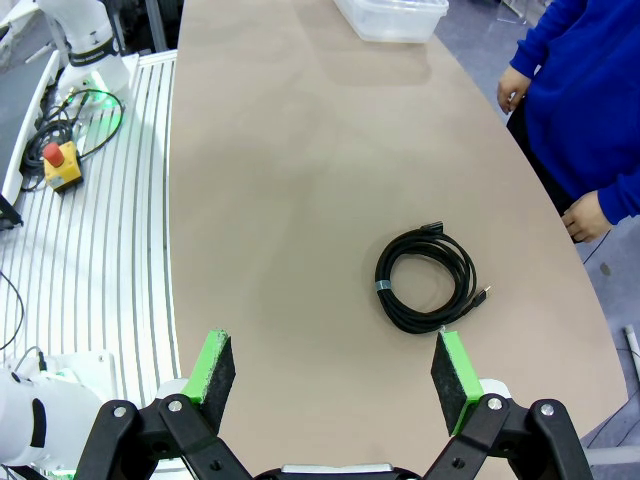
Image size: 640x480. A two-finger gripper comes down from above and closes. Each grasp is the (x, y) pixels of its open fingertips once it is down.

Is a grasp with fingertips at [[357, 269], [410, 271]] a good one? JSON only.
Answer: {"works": true}

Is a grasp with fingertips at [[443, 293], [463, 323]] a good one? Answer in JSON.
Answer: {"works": true}

